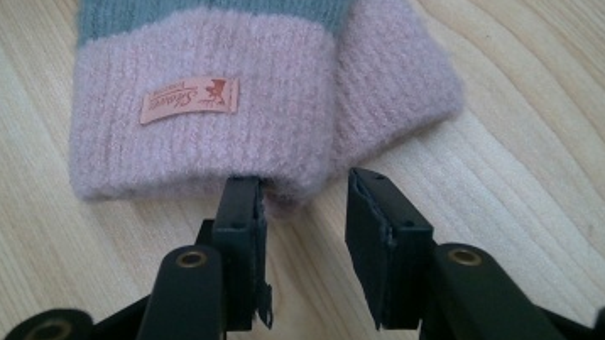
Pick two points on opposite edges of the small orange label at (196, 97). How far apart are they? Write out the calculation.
Actual size ≈ 2.9 cm
Edges: (143, 104), (237, 92)
Size in pixels = √((237 - 143)² + (104 - 92)²) = 95 px
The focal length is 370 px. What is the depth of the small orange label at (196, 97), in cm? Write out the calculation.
Distance from the camera = focal length × actual size / size in pixels = 370 × 2.9 / 95 = 11.3 cm
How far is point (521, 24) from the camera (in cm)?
13.7
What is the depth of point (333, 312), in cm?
12.1
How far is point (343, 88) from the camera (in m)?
0.126
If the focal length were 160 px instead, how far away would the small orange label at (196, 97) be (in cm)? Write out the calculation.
Distance from the camera = focal length × actual size / size in pixels = 160 × 2.9 / 95 = 4.9 cm
